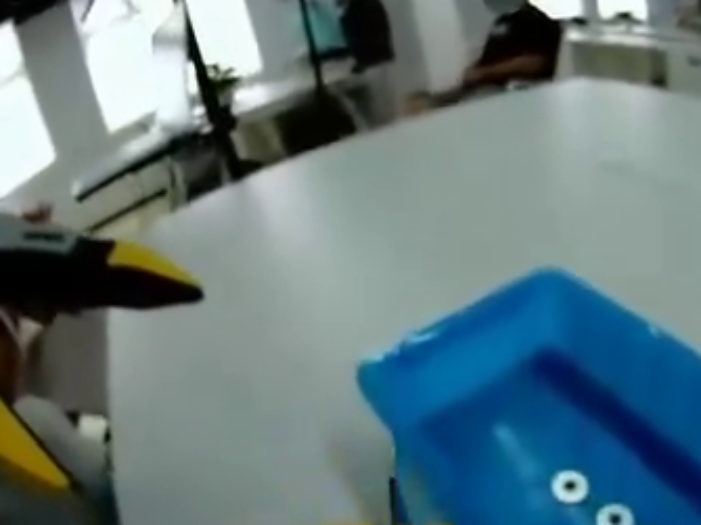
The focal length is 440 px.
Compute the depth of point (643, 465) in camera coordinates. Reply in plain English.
Point (643, 465) is at a depth of 15.5 centimeters.

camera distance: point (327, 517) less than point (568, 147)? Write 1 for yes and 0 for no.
1

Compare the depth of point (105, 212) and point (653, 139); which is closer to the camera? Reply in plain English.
Of the two, point (105, 212) and point (653, 139), the one nearest the camera is point (653, 139).

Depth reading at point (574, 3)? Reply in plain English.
Relative to the camera, point (574, 3) sits at a depth of 416.0 centimeters.

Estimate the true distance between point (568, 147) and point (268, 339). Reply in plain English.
The estimated distance from point (268, 339) to point (568, 147) is 46.9 centimeters.

